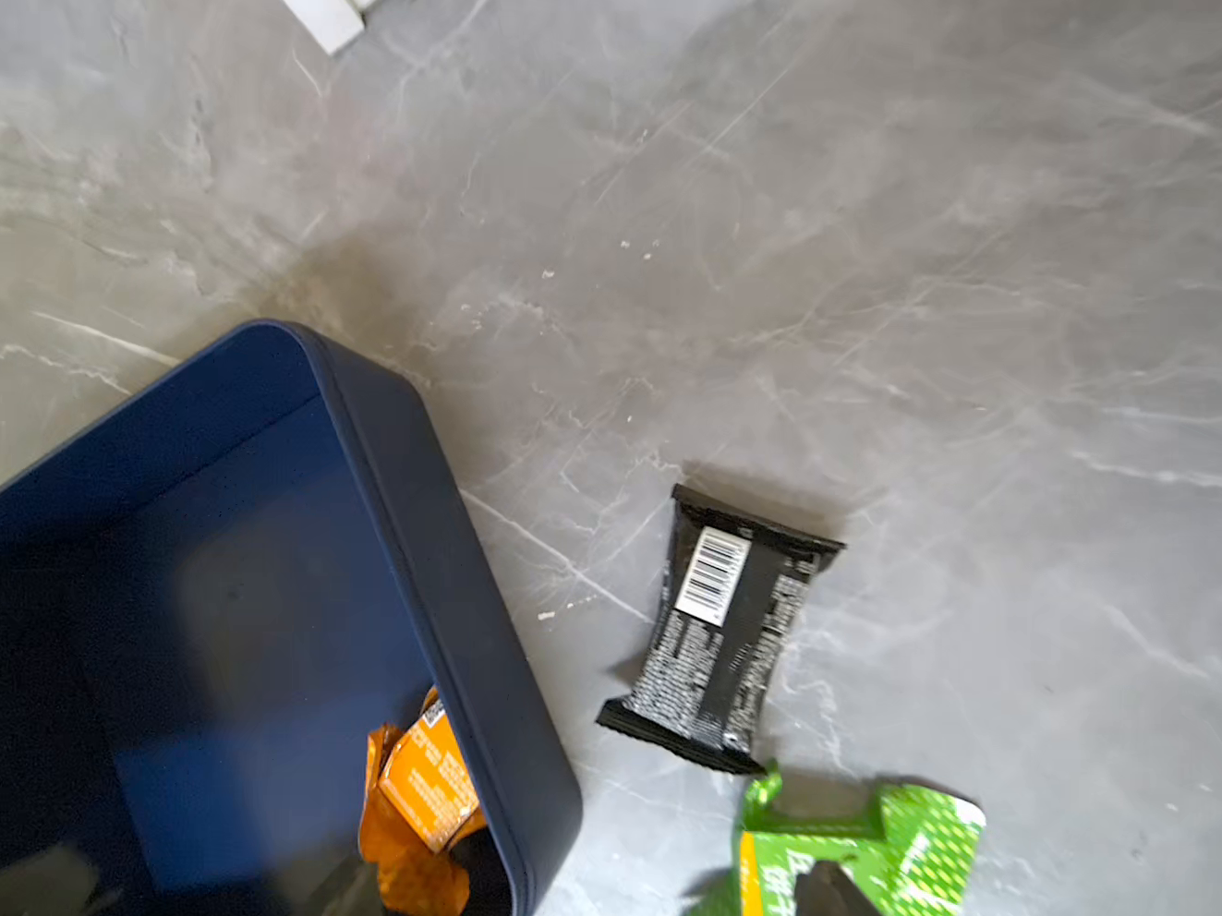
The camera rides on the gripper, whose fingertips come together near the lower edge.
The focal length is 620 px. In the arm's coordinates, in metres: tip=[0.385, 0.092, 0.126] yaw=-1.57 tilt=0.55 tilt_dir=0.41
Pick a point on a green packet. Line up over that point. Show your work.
Green packet: pixel (909, 846)
Going straight down, the gripper lands at: (650, 723)
Error right in the picture: about 0.077 m
Error up in the picture: about -0.033 m
Picture right, in the arm's axes = (cos(yaw), sin(yaw)) = (cos(-1.57), sin(-1.57)) = (0.001, -1.000)
Picture up, in the arm's axes = (-sin(yaw), cos(yaw)) = (1.000, 0.001)
Move = error right * picture right + error up * picture up = 0.077 * (0.001, -1.000) + (-0.033) * (1.000, 0.001) = (-0.033, -0.077) m
Goal = tip + move = (0.385, 0.092) + (-0.033, -0.077) = (0.352, 0.015) m
Length of the move = sqrt((-0.033)^2 + (-0.077)^2) = 0.084 m
Already lined up (within 0.02 m)? 0.084 >= 0.02, so no
